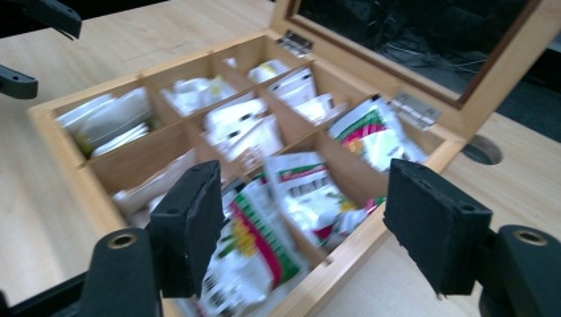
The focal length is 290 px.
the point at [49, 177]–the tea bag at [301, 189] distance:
23 cm
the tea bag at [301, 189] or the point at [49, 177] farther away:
The point at [49, 177]
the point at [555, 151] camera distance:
32 cm
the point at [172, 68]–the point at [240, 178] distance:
14 cm
